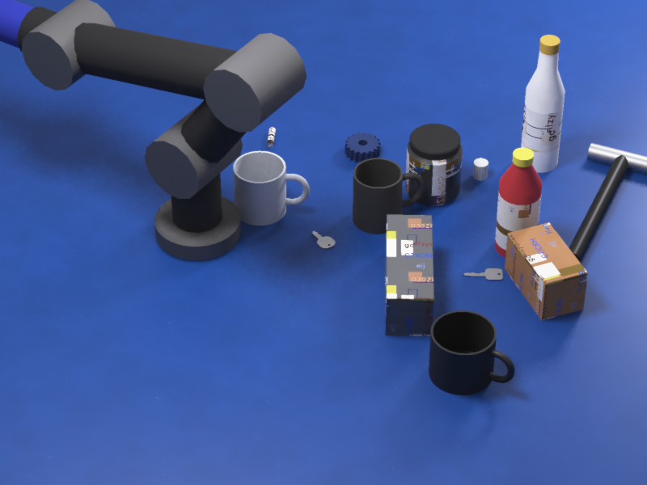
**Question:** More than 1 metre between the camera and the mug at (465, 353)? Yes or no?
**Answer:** yes

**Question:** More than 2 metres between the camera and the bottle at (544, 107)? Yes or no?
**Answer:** yes

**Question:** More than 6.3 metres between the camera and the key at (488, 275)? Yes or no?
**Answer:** no

